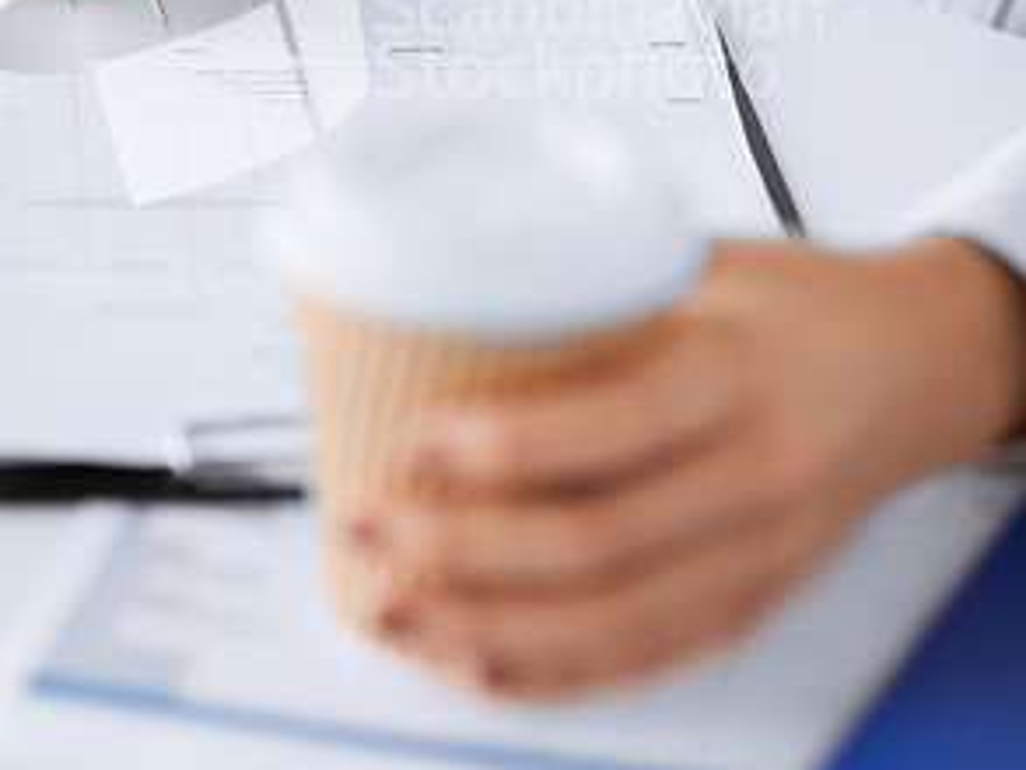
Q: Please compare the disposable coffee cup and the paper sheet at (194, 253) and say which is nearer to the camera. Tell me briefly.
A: The disposable coffee cup is closest.
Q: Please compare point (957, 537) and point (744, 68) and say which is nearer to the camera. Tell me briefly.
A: Point (957, 537) is closest.
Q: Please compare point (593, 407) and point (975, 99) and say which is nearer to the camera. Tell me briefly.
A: Point (593, 407) is closest.
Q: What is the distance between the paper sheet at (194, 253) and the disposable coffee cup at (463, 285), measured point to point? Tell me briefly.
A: Close to 0.183 m.
